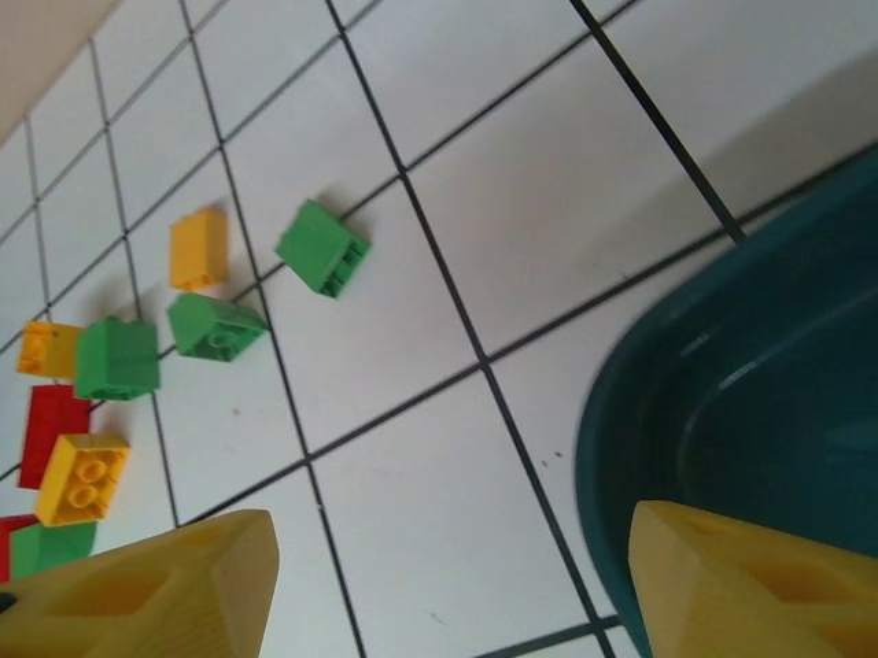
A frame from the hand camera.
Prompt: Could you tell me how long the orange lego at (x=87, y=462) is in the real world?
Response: about 5.2 centimeters

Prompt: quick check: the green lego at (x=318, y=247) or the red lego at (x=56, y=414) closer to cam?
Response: the green lego

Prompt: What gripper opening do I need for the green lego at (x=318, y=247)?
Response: about 3.9 centimeters

